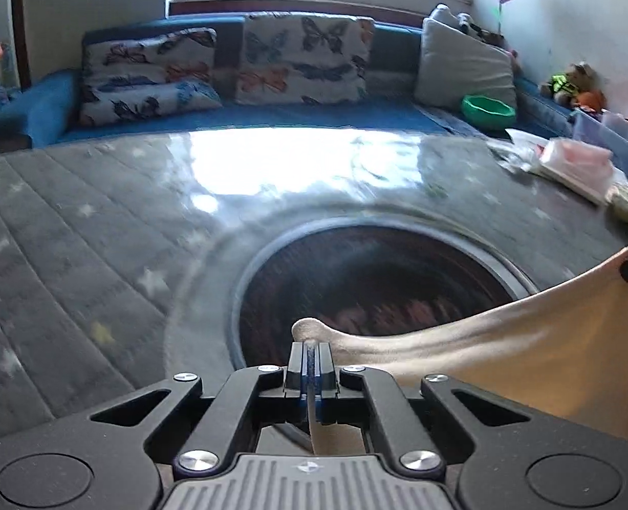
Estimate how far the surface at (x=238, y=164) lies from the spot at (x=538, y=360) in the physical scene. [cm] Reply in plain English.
The segment joining the spot at (x=538, y=360) and the surface at (x=238, y=164) has a length of 36.2 centimeters.
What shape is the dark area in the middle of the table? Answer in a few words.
Round, like a disc.
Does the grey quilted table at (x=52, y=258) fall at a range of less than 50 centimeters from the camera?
Yes
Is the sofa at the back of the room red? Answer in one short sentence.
No, the sofa is blue.
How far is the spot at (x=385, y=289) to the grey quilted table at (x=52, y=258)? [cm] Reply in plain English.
Going straight from the spot at (x=385, y=289) to the grey quilted table at (x=52, y=258) covers 28.9 centimeters.
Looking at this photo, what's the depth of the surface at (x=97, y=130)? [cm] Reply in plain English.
The estimated depth of the surface at (x=97, y=130) from the camera is 124.4 centimeters.
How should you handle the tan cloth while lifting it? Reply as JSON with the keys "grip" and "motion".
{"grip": "pinch the fabric firmly between the jaws", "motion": "lift slowly and smoothly so the cloth does not slip or snag"}
